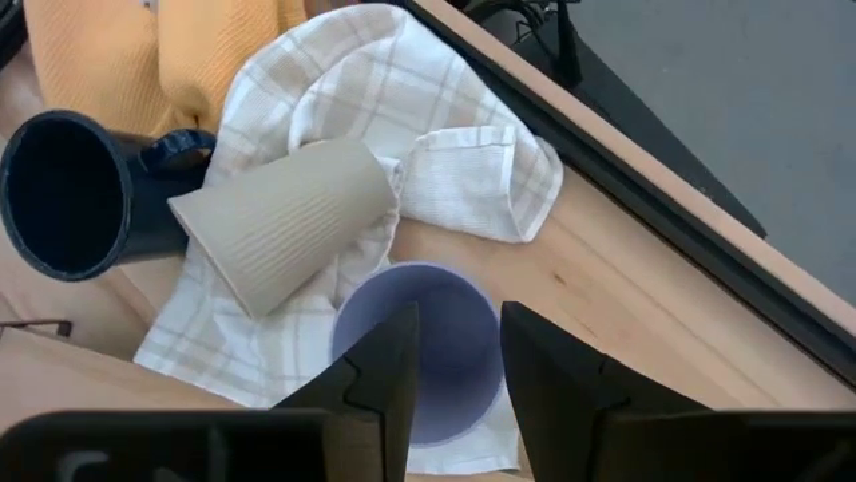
**Question:** Seen from the camera, would moving leftward make the gripper's sideways miss of the navy mug at [74, 174] worse?
1) yes
2) no
**Answer:** 2

**Question:** If you removed whichever of the beige cup at [285, 220] or the navy mug at [74, 174] is further left in the image, which would remain?
1) the beige cup
2) the navy mug
**Answer:** 1

**Question:** Would shoving the beige cup at [285, 220] leftward bring it closer to the middle of the picture?
1) yes
2) no
**Answer:** 2

